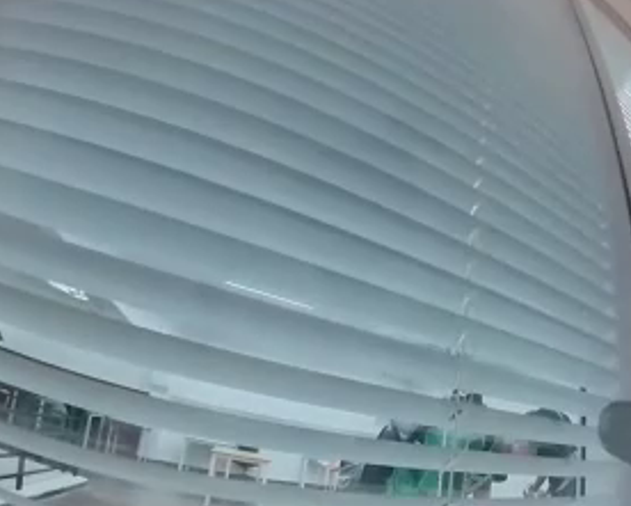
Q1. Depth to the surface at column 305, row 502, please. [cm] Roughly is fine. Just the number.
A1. 13

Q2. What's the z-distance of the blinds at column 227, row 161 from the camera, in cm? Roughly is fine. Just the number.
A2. 19

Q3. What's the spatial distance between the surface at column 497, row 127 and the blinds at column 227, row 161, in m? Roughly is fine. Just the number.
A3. 0.21

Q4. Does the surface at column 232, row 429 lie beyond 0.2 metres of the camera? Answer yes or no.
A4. no

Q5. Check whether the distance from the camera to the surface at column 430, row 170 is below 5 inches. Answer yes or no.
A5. no

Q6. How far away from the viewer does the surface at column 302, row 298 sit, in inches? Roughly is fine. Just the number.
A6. 7

